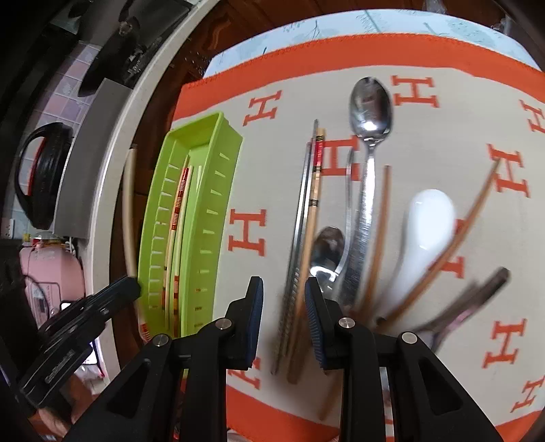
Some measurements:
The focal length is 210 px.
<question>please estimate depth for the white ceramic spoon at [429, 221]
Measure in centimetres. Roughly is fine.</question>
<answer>12 cm</answer>
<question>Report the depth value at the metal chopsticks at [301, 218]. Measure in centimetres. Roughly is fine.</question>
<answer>18 cm</answer>
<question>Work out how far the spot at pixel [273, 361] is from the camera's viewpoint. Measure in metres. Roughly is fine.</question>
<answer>0.18 m</answer>
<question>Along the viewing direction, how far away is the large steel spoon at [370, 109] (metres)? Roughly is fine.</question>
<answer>0.14 m</answer>
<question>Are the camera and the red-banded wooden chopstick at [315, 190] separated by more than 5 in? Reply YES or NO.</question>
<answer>YES</answer>
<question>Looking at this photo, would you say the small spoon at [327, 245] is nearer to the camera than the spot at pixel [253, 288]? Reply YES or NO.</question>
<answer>NO</answer>
